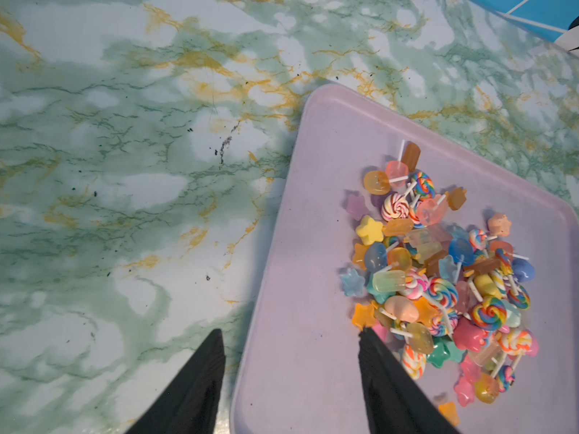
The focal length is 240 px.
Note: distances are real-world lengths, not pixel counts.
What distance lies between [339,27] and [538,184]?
0.317m

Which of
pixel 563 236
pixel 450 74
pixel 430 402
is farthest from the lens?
pixel 563 236

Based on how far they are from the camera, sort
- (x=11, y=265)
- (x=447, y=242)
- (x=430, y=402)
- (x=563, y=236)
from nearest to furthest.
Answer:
1. (x=430, y=402)
2. (x=11, y=265)
3. (x=447, y=242)
4. (x=563, y=236)

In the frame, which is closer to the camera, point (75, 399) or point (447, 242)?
point (75, 399)

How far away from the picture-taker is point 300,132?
205 millimetres

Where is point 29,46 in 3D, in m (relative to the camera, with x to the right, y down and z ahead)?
(-0.172, -0.106, 0.154)

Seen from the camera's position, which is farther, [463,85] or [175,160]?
[463,85]

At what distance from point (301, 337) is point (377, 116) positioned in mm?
200

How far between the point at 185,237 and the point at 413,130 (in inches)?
9.16

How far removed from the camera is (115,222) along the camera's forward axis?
0.528ft

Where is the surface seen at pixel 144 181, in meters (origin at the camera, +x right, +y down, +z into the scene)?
(-0.101, -0.024, 0.169)

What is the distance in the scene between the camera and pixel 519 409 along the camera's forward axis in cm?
26.0

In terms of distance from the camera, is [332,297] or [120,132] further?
[332,297]

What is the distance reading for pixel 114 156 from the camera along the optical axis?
0.164 metres

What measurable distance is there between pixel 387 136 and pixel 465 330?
6.88 inches

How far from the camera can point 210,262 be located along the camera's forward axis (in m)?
0.177

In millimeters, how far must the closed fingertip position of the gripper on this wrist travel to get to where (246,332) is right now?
93

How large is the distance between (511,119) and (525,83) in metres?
0.074

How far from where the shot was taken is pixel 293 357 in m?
0.188

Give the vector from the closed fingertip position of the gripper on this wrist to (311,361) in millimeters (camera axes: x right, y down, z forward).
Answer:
(18, 58, 95)

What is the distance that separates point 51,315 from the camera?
14.7 centimetres

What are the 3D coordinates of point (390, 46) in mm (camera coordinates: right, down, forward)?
(111, -175, 258)

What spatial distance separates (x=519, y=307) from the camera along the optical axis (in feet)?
0.902

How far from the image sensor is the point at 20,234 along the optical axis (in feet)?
0.477

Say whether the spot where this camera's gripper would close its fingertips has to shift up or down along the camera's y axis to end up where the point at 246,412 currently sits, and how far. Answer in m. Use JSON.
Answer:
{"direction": "down", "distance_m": 0.080}

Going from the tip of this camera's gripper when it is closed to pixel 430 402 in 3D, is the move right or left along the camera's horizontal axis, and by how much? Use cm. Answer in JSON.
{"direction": "right", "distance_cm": 3.4}

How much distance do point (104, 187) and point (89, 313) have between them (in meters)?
0.075
